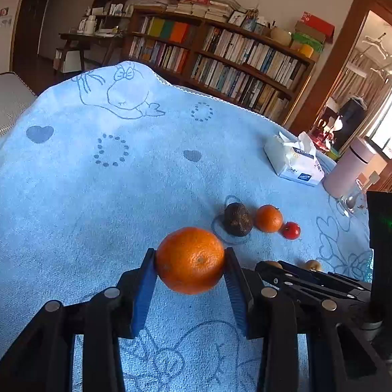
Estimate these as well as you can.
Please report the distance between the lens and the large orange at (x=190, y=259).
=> I'd estimate 10.2cm.
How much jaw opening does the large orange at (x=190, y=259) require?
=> Something like 3.8cm.
